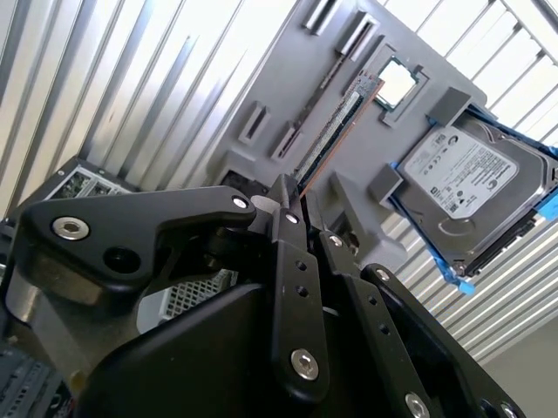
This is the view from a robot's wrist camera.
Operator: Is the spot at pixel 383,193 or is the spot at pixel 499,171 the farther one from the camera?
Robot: The spot at pixel 383,193
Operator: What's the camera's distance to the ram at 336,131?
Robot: 5.4 inches
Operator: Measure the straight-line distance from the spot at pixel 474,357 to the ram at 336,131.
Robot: 23.4 inches
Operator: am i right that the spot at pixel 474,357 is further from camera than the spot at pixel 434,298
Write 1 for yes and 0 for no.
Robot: 1
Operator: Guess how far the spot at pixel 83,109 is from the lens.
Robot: 12.5 inches
